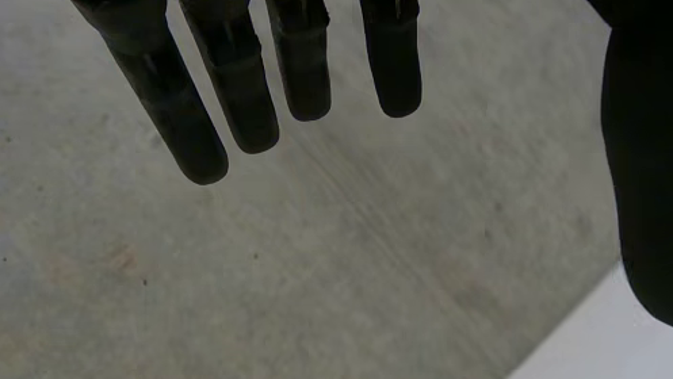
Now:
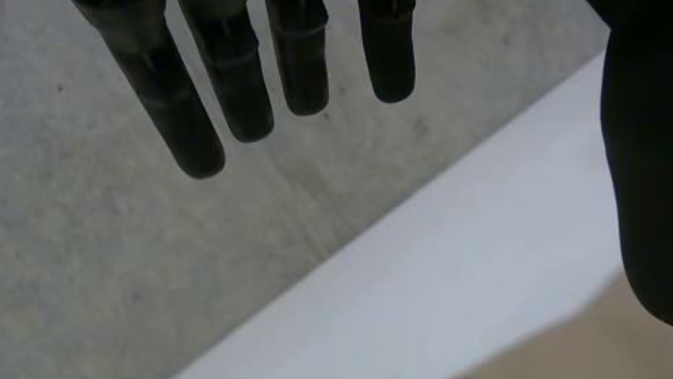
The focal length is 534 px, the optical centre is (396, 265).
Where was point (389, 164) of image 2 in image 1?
[556, 269]
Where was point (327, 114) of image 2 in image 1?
[487, 232]
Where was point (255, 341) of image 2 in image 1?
out of view
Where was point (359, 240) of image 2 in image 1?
[538, 353]
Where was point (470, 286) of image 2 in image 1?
out of view
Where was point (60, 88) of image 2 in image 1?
[256, 257]
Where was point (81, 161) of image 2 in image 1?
[277, 317]
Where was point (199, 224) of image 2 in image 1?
[381, 358]
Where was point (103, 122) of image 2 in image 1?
[291, 279]
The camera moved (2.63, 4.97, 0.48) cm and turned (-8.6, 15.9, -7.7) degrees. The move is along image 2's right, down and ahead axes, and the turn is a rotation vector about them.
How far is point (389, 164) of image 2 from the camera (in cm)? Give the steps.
In image 1: (556, 269)
Lens distortion: small
Corrected for the turn = (556, 269) rotated by (8.6, -15.9, 7.7) degrees = (407, 201)
Shift in y = 201 − 164 = 37 px
Pixels from centre = 201 − 265 = -64 px
Depth = (focal length × move down − pixels from centre × move ahead) / shift = (534 × 4.97 − (-64) × 0.48) / 37 = (2653.98 − (-30.72)) / 37 = 2684.7 / 37 = 72.6 cm
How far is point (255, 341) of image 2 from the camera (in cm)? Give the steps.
In image 1: out of view, so can't triangulate
Estimated depth ≈ 58.1 cm
